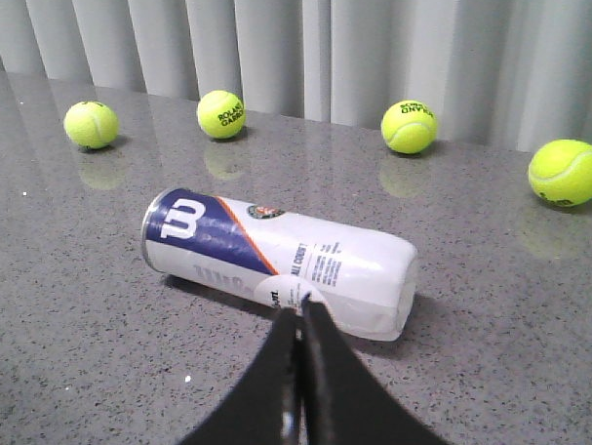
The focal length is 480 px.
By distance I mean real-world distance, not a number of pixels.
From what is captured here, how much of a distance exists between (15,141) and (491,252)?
0.677 metres

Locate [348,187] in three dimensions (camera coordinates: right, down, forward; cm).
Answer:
(6.2, -4.1, 56.0)

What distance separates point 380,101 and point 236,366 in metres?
0.499

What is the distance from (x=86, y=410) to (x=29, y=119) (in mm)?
662

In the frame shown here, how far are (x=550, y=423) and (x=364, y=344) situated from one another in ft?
0.395

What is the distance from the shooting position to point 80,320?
0.379 meters

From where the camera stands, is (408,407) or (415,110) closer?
(408,407)

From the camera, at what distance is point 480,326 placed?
1.180 feet

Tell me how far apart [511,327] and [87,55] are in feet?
3.026

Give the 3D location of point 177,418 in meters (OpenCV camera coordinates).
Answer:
(-0.073, 0.120, 0.301)

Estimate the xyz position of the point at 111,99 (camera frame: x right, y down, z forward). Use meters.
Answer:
(-0.348, -0.233, 0.905)

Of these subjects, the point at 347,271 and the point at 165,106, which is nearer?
the point at 347,271

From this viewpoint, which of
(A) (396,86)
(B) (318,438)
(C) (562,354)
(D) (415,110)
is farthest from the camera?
(A) (396,86)

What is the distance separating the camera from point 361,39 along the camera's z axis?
2.174 feet

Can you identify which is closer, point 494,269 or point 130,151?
point 494,269

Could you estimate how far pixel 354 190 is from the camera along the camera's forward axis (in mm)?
552

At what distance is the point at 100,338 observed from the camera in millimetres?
362

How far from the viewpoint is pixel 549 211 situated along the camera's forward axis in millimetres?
499

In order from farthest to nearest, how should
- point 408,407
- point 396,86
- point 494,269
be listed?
point 396,86
point 494,269
point 408,407

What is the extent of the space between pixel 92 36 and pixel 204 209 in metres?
0.736

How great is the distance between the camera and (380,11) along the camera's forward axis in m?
0.646

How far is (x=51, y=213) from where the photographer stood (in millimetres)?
532

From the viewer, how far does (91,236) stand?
0.489 metres
